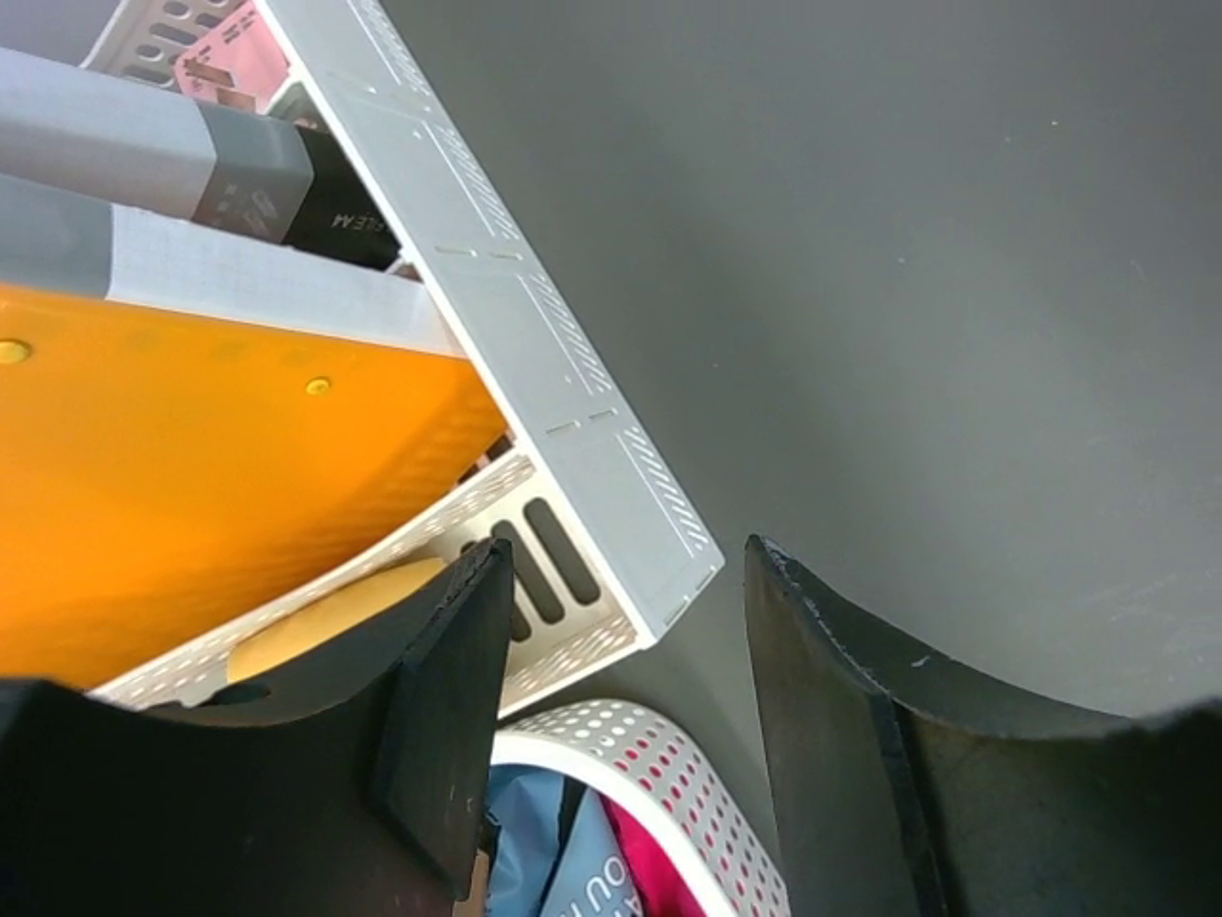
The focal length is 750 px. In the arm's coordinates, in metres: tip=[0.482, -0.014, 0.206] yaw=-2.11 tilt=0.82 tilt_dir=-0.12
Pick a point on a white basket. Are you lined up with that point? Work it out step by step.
White basket: at (613, 746)
Spot straight below the gripper: (806, 447)
Error right in the picture ≈ -0.067 m
Error up in the picture ≈ -0.123 m
Picture right, in the arm's axes = (cos(yaw), sin(yaw)) = (cos(-2.11), sin(-2.11)) = (-0.513, -0.858)
Picture up, in the arm's axes = (-sin(yaw), cos(yaw)) = (0.858, -0.513)
Move = error right × picture right + error up × picture up = -0.067 × (-0.513, -0.858) + (-0.123) × (0.858, -0.513) = (-0.071, 0.121) m
Goal = tip + move = (0.482, -0.014) + (-0.071, 0.121) = (0.411, 0.107) m
Distance to move = √((-0.071)² + 0.121²) = 0.140 m
Lined up (within 0.02 m)? 0.140 ≥ 0.02, so no
